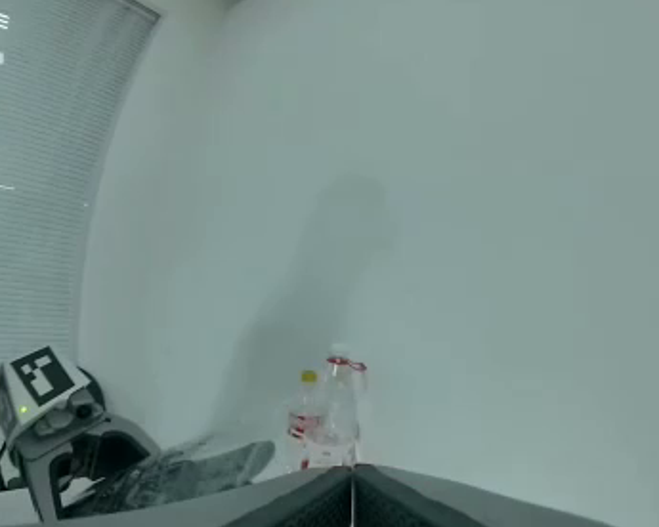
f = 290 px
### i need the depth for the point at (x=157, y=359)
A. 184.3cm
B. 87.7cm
B

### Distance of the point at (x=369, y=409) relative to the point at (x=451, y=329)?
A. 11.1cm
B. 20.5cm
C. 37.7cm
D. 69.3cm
B

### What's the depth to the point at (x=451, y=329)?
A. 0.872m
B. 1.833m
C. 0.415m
C

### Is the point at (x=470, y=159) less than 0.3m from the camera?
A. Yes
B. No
B

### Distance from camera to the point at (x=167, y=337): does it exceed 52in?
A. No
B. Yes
A

